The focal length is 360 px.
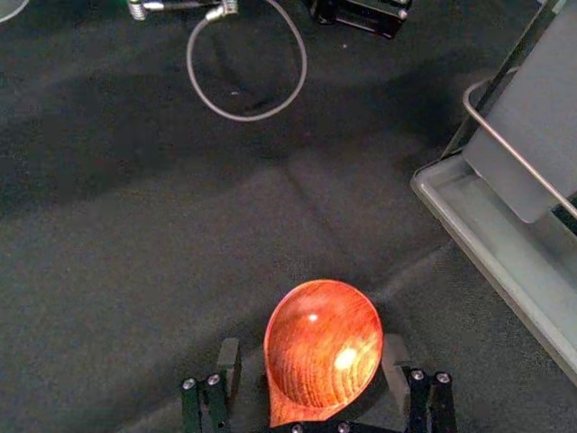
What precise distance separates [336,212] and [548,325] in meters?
0.143

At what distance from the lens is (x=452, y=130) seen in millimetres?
290

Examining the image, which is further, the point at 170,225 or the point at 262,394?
the point at 170,225

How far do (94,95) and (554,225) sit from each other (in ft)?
1.206

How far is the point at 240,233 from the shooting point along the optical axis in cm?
24.5

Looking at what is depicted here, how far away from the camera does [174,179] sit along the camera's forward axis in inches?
10.34

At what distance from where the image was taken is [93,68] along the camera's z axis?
31.4 centimetres

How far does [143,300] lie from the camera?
221 mm

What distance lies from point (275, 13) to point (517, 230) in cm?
29.5

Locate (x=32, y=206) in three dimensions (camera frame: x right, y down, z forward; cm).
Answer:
(-18.0, -0.8, 24.8)

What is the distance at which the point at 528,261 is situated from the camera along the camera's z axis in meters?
0.230

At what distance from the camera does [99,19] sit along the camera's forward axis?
342 mm

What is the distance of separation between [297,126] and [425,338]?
18.1 cm

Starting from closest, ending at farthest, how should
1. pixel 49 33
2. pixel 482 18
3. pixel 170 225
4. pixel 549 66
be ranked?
pixel 549 66 < pixel 170 225 < pixel 49 33 < pixel 482 18

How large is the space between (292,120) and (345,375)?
0.195m

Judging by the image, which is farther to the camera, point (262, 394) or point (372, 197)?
point (372, 197)

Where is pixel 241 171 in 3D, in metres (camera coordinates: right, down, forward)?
(-0.035, -0.034, 0.267)

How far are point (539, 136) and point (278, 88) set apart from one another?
0.658 ft

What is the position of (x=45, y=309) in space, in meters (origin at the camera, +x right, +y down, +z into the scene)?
(-0.149, 0.057, 0.216)

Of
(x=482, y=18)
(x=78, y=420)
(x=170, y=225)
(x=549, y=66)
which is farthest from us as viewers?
(x=482, y=18)

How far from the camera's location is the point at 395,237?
0.805 ft

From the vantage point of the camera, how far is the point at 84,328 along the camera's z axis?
213 mm

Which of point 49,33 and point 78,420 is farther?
point 49,33
